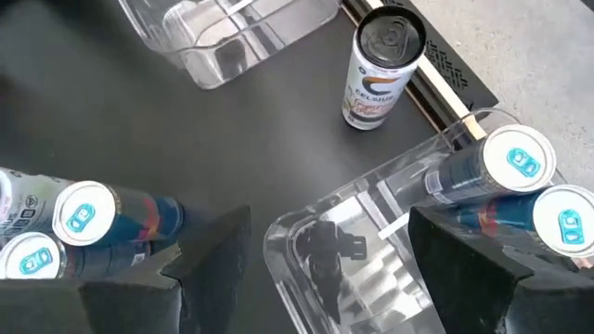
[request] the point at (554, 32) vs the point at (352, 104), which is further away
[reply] the point at (554, 32)
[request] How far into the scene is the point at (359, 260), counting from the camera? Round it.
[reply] approx. 35 centimeters
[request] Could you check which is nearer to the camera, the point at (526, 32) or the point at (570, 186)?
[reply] the point at (570, 186)
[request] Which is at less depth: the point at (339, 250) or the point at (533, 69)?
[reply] the point at (339, 250)
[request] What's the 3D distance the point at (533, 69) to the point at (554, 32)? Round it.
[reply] approx. 20 centimeters
